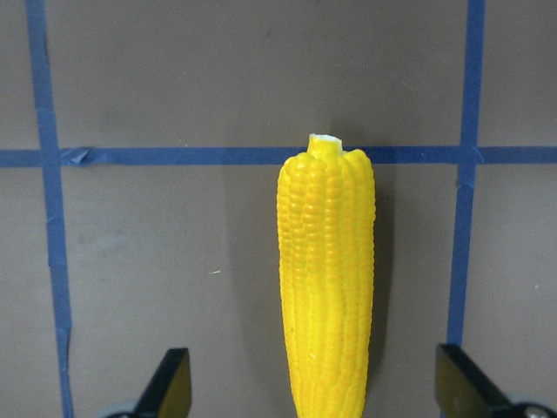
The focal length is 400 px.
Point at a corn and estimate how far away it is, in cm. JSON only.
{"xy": [325, 195], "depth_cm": 19.0}
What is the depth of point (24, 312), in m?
0.243
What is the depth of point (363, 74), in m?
0.225
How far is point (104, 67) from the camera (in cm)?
22.1
